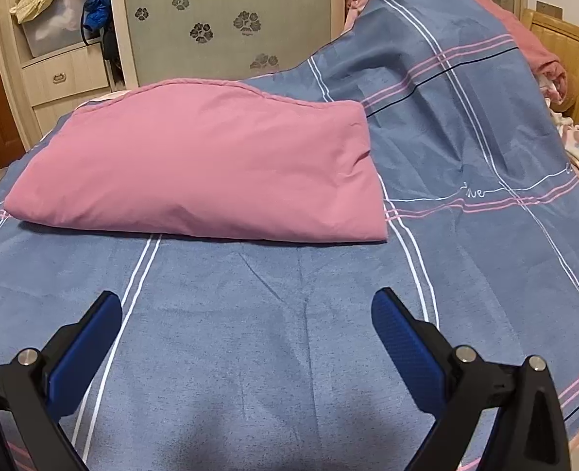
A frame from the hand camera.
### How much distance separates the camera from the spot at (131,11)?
~70.2 centimetres

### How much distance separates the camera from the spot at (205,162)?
~33.4 centimetres

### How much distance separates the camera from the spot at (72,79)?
~85.0 centimetres

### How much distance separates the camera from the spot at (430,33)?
~46.7 centimetres

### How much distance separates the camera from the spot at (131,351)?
~23.7 centimetres

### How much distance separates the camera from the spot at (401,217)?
~39.1 centimetres

